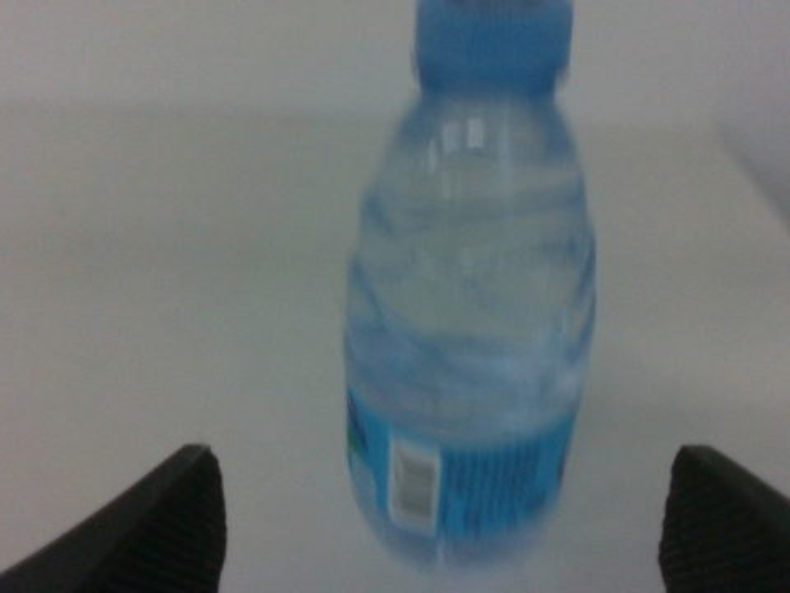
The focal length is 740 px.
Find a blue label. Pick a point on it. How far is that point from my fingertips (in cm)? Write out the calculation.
Where the fingertips would meet: pixel (443, 501), depth: about 11.9 cm
Blue label: pixel (458, 493), depth: about 19.4 cm
Ahead = object depth - fingertip depth = 19.4 - 11.9 = 7.5 cm
Right of the fingertips: about 0.9 cm
Down from the fingertips: about 1.8 cm
Straight-line distance = sqrt(ahead^2 + right^2 + down^2) = sqrt(7.5^2 + 0.9^2 + 1.8^2) = 7.8 cm
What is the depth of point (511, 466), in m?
0.192
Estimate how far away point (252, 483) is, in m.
0.250
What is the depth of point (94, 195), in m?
0.425
